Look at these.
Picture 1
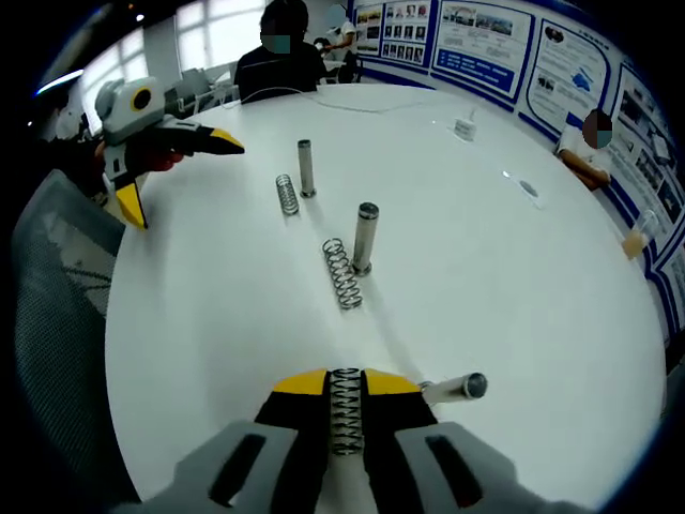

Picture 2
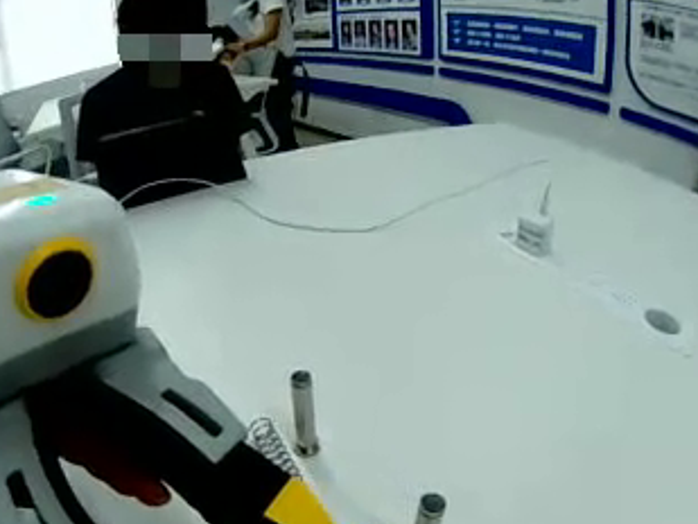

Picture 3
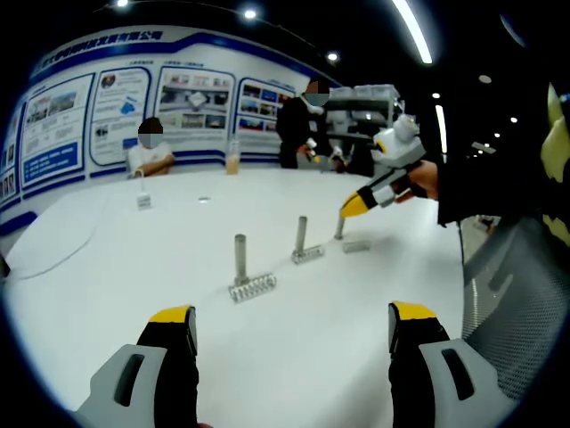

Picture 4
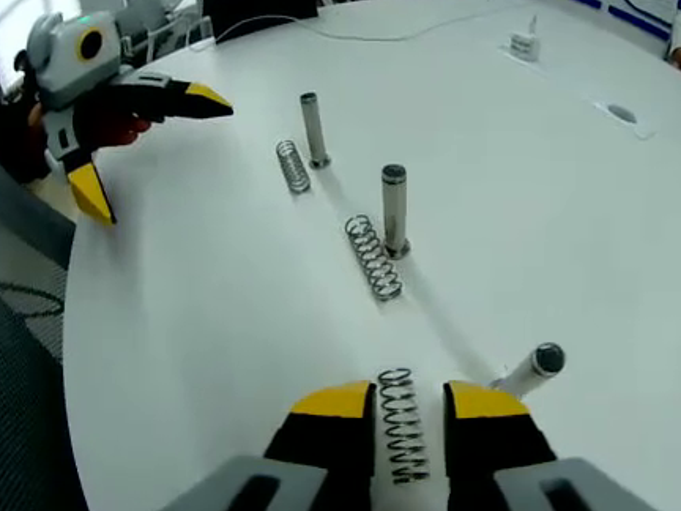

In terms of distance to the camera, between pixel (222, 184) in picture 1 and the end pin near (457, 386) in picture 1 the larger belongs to pixel (222, 184) in picture 1.
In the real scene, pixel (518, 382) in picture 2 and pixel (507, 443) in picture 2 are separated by 6.0 cm, point to point.
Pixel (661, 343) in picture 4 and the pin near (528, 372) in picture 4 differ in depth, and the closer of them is the pin near (528, 372) in picture 4.
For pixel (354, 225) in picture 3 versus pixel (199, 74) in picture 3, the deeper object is pixel (199, 74) in picture 3.
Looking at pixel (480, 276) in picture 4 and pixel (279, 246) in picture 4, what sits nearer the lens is pixel (480, 276) in picture 4.
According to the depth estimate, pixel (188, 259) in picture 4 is 20.7 cm from the camera.
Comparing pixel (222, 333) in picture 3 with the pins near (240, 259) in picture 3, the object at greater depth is the pins near (240, 259) in picture 3.
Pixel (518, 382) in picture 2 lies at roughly 32.0 cm from the camera.
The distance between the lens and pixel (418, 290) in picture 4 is 17.2 cm.
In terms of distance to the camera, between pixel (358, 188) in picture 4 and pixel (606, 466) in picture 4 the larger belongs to pixel (358, 188) in picture 4.
